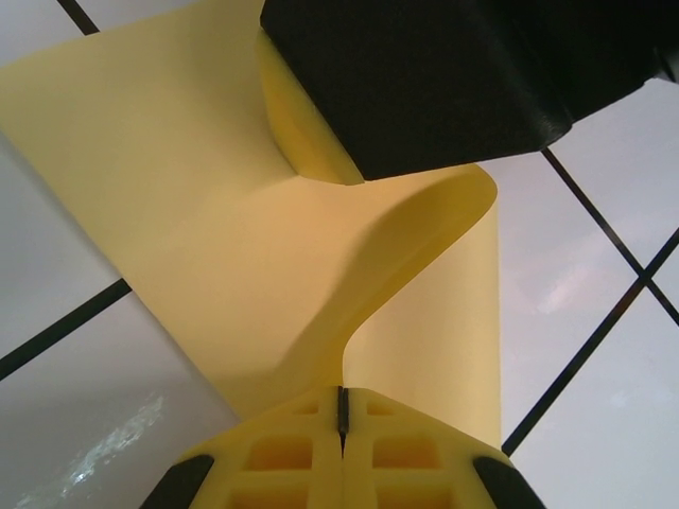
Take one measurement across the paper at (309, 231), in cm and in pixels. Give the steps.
Real size ≈ 14.7 cm
Edges: (138, 22), (477, 436)
Apparent size = √((477 − 138)² + (436 − 22)²) = 535 px
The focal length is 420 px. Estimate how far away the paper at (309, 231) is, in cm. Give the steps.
Depth = focal length × real size ÷ apparent size = 420 × 14.7 ÷ 535 = 11.5 cm
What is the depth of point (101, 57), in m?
0.111
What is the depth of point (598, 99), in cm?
6.1
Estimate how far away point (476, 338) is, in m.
0.120
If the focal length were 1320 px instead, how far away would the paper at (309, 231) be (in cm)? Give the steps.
Depth = focal length × real size ÷ apparent size = 1320 × 14.7 ÷ 535 = 36.3 cm
